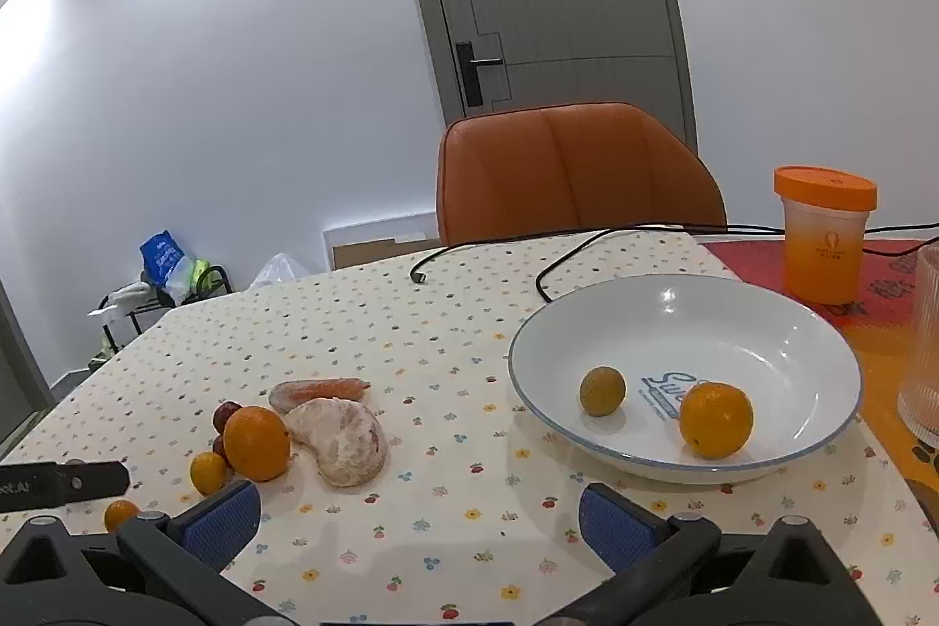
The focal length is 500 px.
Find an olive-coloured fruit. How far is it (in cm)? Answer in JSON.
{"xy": [602, 393], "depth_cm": 26.2}
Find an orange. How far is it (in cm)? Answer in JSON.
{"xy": [717, 411], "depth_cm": 20.4}
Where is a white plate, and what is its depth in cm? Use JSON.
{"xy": [672, 332], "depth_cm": 32.1}
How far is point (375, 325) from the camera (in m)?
0.456
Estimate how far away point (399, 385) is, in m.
0.354
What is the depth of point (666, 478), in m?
0.197
